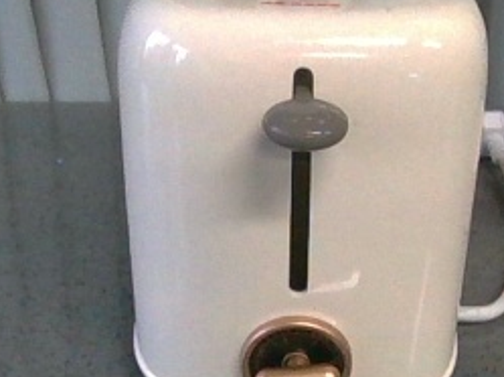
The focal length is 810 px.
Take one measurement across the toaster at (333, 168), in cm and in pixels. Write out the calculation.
Physical span ≈ 11.6 cm
Endpoints: (123, 162), (473, 172)
Span in pixels = √((473 - 123)² + (172 - 162)²) = 350 px
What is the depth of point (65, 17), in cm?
60.1
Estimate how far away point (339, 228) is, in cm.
25.9
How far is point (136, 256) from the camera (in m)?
0.293
